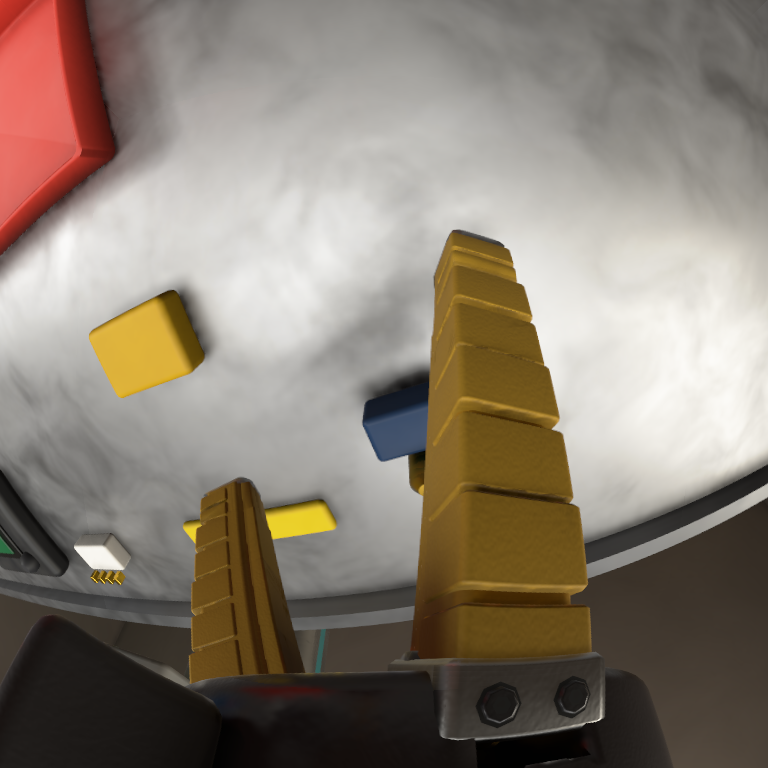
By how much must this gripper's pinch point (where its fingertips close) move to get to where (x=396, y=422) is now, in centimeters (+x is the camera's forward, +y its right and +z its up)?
(3.2, -0.2, 0.9)

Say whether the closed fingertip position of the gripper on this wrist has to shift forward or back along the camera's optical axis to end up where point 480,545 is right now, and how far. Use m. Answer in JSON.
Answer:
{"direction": "back", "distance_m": 0.099}

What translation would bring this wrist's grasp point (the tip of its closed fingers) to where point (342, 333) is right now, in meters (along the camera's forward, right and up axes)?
(0.038, -0.026, 0.049)

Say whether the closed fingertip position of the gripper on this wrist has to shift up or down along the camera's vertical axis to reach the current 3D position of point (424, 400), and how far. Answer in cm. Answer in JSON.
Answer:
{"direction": "up", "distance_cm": 1.9}

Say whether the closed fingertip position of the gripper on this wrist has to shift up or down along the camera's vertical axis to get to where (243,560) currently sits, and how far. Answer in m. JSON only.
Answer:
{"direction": "down", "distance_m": 0.025}

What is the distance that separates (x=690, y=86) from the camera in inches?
4.37

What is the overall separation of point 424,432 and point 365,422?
0.03 meters

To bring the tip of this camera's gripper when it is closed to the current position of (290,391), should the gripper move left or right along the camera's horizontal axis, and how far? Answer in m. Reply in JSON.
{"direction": "left", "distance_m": 0.053}

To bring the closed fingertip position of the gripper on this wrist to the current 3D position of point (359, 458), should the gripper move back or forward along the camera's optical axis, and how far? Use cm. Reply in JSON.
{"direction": "forward", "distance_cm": 6.8}

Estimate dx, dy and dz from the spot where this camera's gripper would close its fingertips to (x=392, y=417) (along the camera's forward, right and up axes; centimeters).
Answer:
(3.1, -0.3, 1.1)

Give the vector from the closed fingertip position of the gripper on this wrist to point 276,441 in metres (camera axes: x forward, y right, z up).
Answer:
(0.065, -0.065, -0.005)

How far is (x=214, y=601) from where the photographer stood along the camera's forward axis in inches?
3.43

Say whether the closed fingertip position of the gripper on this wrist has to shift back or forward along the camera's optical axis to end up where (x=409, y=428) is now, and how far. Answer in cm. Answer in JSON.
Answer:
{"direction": "forward", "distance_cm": 3.3}

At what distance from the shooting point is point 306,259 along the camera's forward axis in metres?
0.16

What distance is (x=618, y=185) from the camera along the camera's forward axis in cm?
14.0

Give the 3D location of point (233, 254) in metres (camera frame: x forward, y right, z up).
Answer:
(0.160, -0.067, 0.058)

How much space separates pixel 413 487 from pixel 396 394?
0.144ft

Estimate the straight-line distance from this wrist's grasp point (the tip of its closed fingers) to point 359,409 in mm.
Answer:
60

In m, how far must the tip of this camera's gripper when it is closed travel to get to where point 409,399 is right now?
0.04

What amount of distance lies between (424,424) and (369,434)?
0.98 inches
